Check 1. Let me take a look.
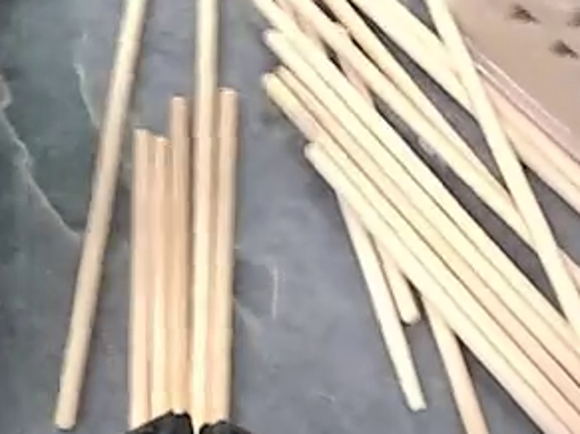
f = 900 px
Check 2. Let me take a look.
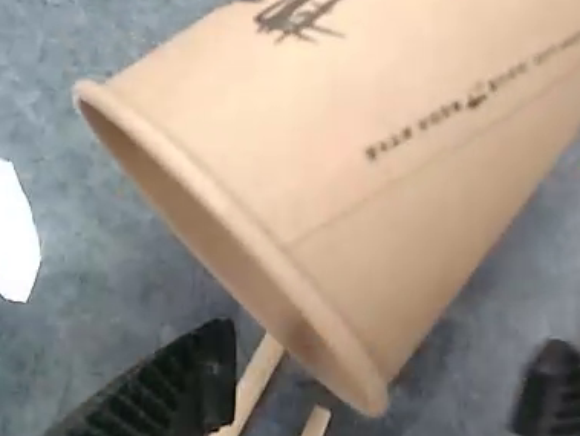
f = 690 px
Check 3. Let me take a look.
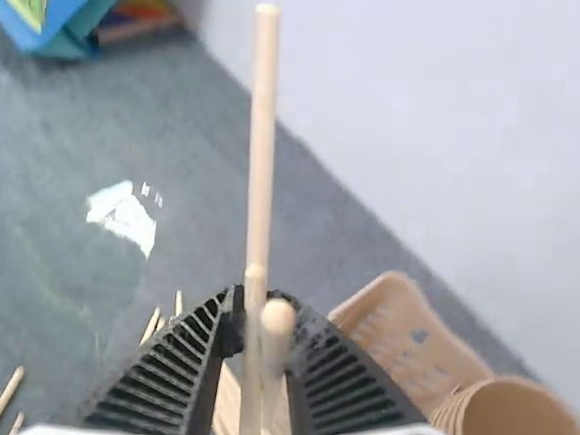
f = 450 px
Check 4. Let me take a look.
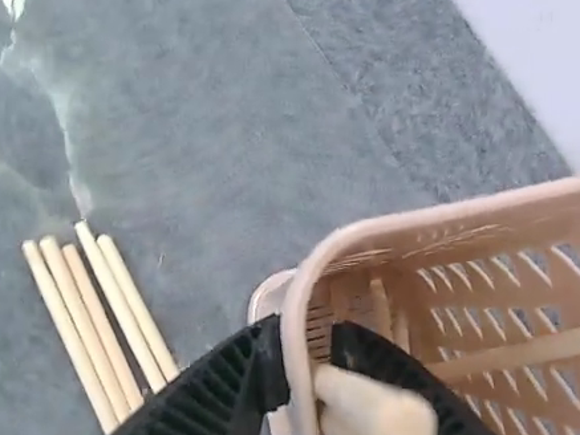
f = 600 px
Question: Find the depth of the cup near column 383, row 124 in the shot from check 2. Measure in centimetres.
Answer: It's about 9.2 centimetres away.

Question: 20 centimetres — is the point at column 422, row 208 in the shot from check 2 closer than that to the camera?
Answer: Yes.

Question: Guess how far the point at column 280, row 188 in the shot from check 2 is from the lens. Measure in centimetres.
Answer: Looks like 8.6 centimetres.

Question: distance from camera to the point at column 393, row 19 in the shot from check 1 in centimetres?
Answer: Around 29.9 centimetres.

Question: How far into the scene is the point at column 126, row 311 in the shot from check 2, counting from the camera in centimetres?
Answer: I'd estimate 16.6 centimetres.

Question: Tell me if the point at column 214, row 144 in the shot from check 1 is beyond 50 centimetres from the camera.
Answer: No.

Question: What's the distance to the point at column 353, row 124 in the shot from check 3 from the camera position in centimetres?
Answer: It's about 46.2 centimetres away.

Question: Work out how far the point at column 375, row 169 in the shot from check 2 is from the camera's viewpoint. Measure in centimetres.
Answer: That's 9.1 centimetres.

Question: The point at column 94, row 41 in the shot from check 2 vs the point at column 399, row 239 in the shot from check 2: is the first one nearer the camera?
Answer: No.

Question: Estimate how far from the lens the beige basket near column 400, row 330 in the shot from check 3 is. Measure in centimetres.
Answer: The beige basket near column 400, row 330 in the shot from check 3 sits about 29.3 centimetres away.

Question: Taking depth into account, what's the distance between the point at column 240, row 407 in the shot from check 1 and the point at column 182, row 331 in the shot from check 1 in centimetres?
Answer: It comes to 2.8 centimetres.

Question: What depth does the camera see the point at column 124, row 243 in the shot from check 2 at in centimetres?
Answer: Around 16.7 centimetres.

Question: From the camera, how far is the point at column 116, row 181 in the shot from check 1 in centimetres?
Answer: Somewhere near 27.8 centimetres.

